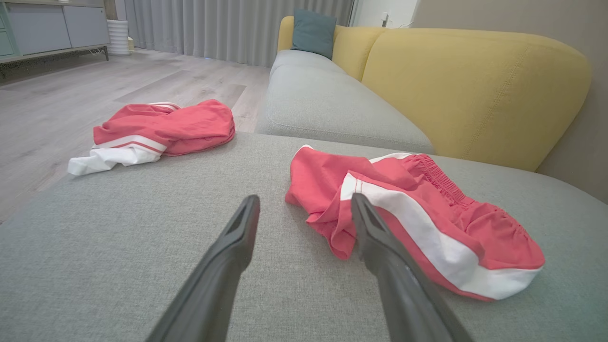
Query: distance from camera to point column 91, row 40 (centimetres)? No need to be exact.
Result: around 206 cm
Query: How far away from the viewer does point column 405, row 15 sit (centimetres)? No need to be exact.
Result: around 171 cm
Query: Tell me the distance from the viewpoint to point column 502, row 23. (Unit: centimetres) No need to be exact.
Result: around 90 cm
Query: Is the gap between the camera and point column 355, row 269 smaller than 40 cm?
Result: yep
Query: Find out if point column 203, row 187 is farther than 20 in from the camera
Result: nope
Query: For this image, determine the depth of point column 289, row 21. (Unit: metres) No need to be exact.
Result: around 2.49 m
